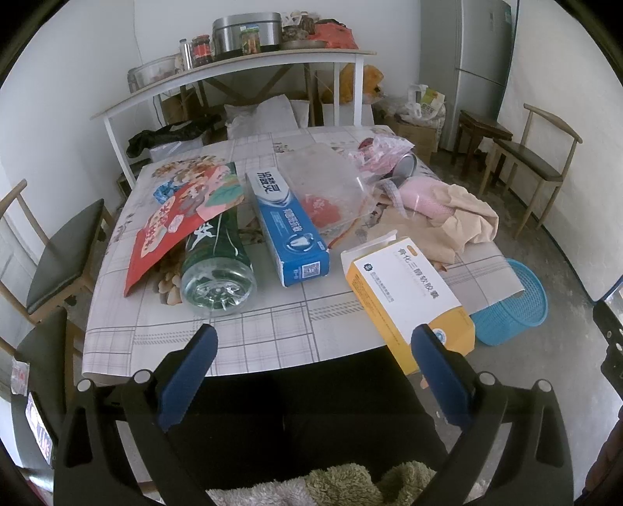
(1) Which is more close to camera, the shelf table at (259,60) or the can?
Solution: The can
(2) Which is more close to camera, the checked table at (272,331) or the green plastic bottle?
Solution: The green plastic bottle
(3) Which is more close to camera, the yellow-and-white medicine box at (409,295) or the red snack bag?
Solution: The yellow-and-white medicine box
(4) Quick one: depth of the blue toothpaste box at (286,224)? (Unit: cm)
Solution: About 24.9 centimeters
